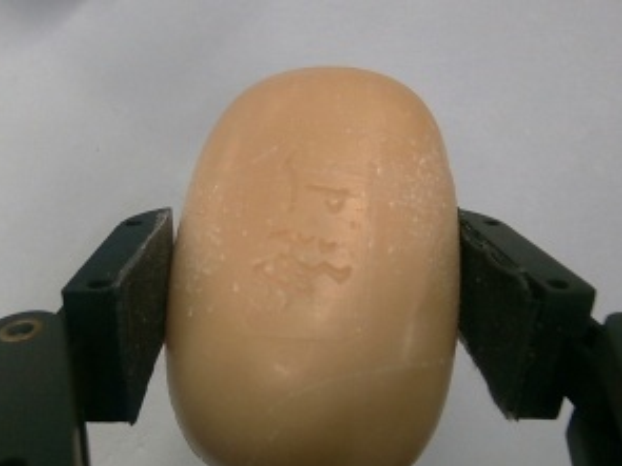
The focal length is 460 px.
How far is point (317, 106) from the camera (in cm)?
9.2
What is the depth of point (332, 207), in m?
0.08
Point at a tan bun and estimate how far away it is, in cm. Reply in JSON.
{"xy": [313, 285], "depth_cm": 7.9}
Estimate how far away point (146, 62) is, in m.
0.20
